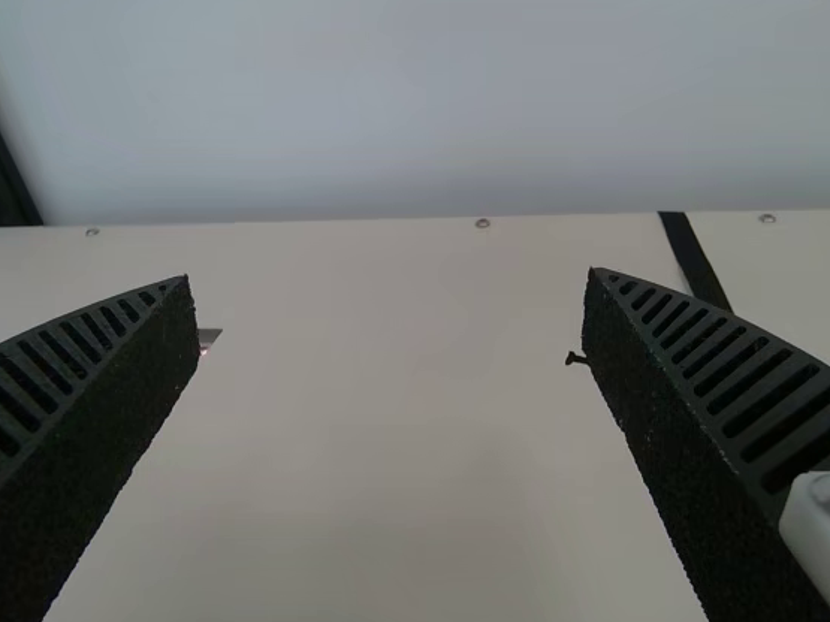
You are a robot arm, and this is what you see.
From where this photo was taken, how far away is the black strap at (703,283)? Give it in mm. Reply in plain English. The z-distance from the camera to the black strap at (703,283) is 444 mm.
